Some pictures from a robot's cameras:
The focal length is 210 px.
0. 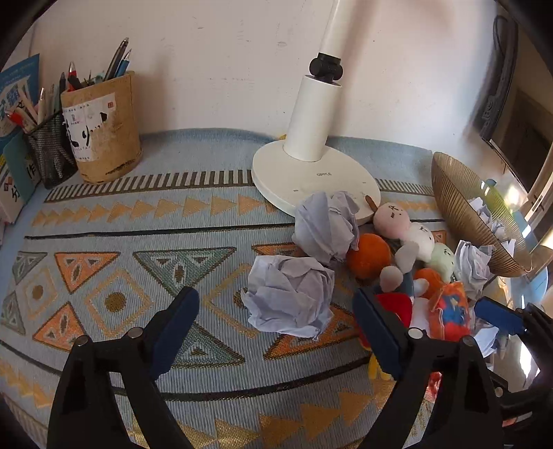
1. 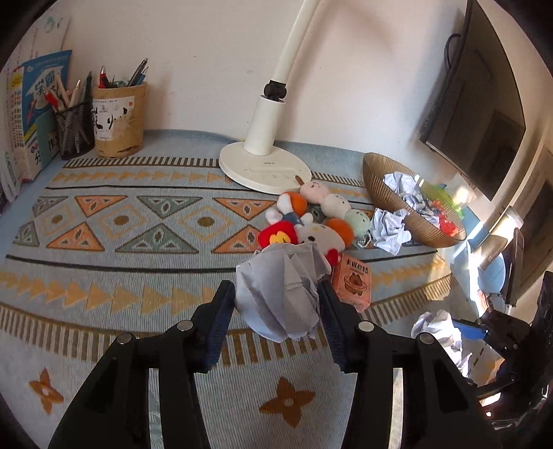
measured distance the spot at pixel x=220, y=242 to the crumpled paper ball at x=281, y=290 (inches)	5
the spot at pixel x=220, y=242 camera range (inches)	8
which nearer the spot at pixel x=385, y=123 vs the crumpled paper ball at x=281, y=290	crumpled paper ball at x=281, y=290
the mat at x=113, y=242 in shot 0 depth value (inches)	6
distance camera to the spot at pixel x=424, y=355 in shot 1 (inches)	2
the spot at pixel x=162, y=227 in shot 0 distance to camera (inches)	7
